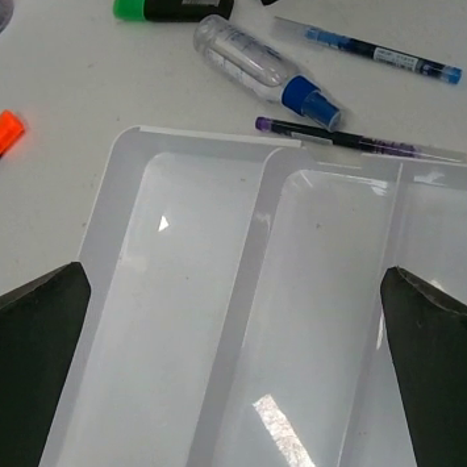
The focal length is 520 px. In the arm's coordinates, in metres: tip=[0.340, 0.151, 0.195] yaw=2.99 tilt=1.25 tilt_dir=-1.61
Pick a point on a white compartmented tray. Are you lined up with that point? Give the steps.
White compartmented tray: pixel (230, 399)
Where the gripper would land if lowered vertically: (337, 345)
Gap right in the picture ≈ -0.068 m
Gap up in the picture ≈ -0.031 m
Picture right, in the arm's axes = (cos(yaw), sin(yaw)) = (cos(2.99), sin(2.99)) = (-0.989, 0.151)
Picture up, in the arm's axes = (-sin(yaw), cos(yaw)) = (-0.151, -0.989)
Move = gap right × picture right + gap up × picture up = -0.068 × (-0.989, 0.151) + (-0.031) × (-0.151, -0.989) = (0.072, 0.020) m
Goal = tip + move = (0.340, 0.151) + (0.072, 0.020) = (0.412, 0.171) m
Length of the move = √(0.072² + 0.020²) = 0.075 m
Lined up (within 0.02 m)? 0.075 ≥ 0.02, so no
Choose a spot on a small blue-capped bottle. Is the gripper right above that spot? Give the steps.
Small blue-capped bottle: pixel (226, 49)
Where the gripper would land if lowered vertically: (337, 345)
Gap right in the picture ≈ -0.064 m
Gap up in the picture ≈ 0.203 m
Picture right, in the arm's axes = (cos(yaw), sin(yaw)) = (cos(2.99), sin(2.99)) = (-0.989, 0.151)
Picture up, in the arm's axes = (-sin(yaw), cos(yaw)) = (-0.151, -0.989)
Move = gap right × picture right + gap up × picture up = -0.064 × (-0.989, 0.151) + 0.203 × (-0.151, -0.989) = (0.033, -0.210) m
Goal = tip + move = (0.340, 0.151) + (0.033, -0.210) = (0.373, -0.059) m
Length of the move = √(0.033² + (-0.210)²) = 0.213 m
Lined up (within 0.02 m)? 0.213 ≥ 0.02, so no
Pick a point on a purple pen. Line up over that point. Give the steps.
Purple pen: pixel (370, 147)
Where the gripper would land if lowered vertically: (337, 345)
Gap right in the picture ≈ 0.028 m
Gap up in the picture ≈ 0.123 m
Picture right, in the arm's axes = (cos(yaw), sin(yaw)) = (cos(2.99), sin(2.99)) = (-0.989, 0.151)
Picture up, in the arm's axes = (-sin(yaw), cos(yaw)) = (-0.151, -0.989)
Move = gap right × picture right + gap up × picture up = 0.028 × (-0.989, 0.151) + 0.123 × (-0.151, -0.989) = (-0.046, -0.117) m
Goal = tip + move = (0.340, 0.151) + (-0.046, -0.117) = (0.294, 0.034) m
Length of the move = √((-0.046)² + (-0.117)²) = 0.126 m
Already lined up (within 0.02 m)? 0.126 ≥ 0.02, so no
